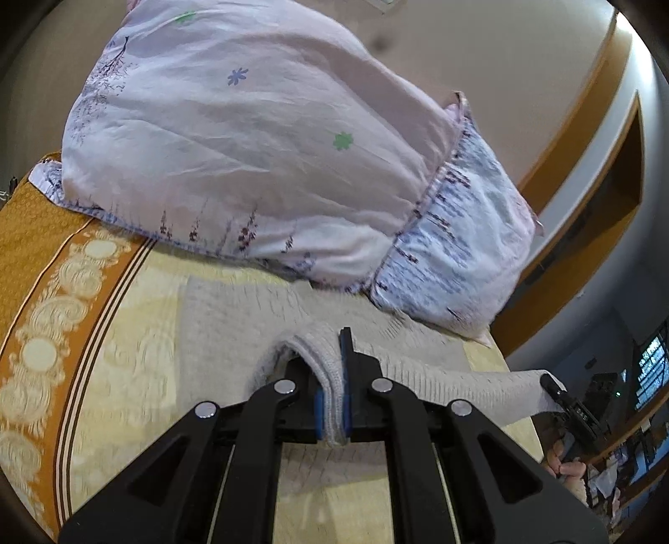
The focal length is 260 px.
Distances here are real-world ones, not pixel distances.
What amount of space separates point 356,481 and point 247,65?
40.0 cm

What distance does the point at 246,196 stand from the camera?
0.25 m

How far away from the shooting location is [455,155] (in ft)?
1.22

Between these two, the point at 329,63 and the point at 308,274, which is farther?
the point at 308,274

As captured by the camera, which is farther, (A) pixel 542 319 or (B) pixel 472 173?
(A) pixel 542 319

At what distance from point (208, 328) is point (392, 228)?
294mm

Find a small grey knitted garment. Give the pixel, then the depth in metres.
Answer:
[233, 310], 0.255 metres

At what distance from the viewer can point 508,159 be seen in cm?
43.9

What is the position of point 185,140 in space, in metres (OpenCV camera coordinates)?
(-0.139, -0.124, 0.188)

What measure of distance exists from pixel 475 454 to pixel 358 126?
0.955 feet

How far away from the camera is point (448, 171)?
1.246 ft

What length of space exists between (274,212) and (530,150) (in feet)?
1.97

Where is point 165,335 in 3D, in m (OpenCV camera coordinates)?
(-0.156, 0.058, 0.198)

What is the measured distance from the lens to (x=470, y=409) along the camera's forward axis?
6.4 cm

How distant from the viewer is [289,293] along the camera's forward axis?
1.064 ft

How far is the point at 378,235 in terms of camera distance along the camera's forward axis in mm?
379

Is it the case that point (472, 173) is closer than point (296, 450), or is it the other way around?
point (296, 450)

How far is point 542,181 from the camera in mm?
484

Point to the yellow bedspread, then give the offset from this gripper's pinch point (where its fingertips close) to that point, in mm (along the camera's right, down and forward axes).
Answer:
(139, 335), offset (-176, 21, 49)
